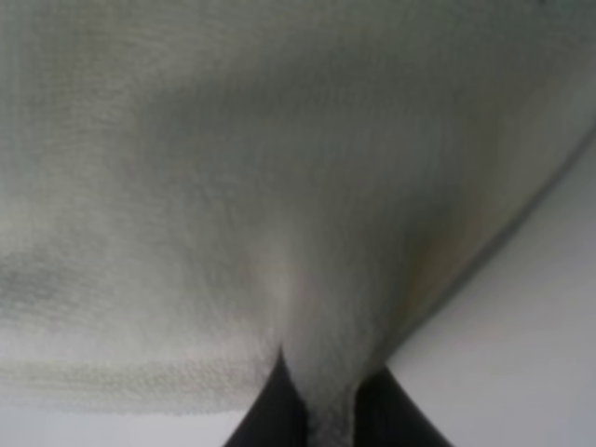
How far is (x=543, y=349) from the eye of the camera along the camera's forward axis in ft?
0.398

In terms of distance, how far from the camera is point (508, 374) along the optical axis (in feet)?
0.410

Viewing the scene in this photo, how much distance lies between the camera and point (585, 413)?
127 mm

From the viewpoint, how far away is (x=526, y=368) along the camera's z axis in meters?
0.124

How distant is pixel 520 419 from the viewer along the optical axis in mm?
129

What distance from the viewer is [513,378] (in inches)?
4.92

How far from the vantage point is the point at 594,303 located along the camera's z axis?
0.115 metres
